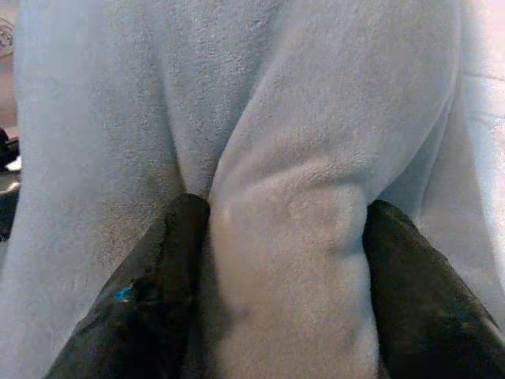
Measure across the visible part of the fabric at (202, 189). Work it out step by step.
Physical size ≈ 15.7 cm
Opposite edges: (22, 189), (478, 189)
Size in pixels = 478 - 22 = 456 px
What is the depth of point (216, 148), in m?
0.097
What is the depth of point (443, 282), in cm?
6.4
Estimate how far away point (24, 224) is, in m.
0.103
